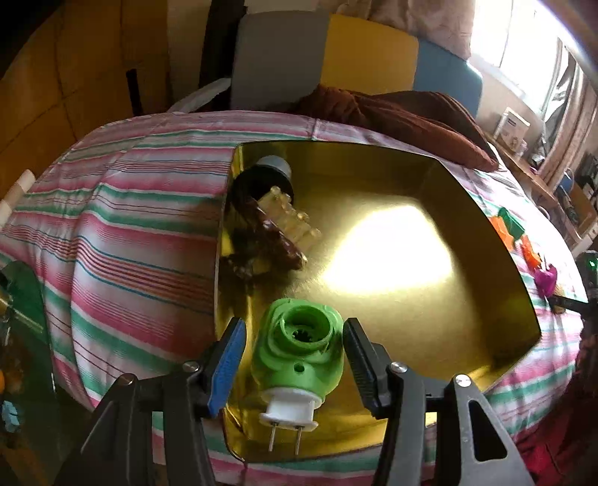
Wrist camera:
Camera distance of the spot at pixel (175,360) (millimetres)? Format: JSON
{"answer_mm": 144}
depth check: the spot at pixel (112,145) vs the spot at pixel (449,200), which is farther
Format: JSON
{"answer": "spot at pixel (112,145)"}
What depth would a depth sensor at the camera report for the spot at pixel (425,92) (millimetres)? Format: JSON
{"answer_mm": 468}
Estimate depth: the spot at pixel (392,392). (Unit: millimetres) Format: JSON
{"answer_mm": 63}
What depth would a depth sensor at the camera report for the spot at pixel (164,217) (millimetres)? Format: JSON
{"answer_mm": 226}
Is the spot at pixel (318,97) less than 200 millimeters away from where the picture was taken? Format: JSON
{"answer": false}
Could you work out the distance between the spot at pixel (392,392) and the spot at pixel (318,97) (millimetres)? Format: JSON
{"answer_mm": 495}
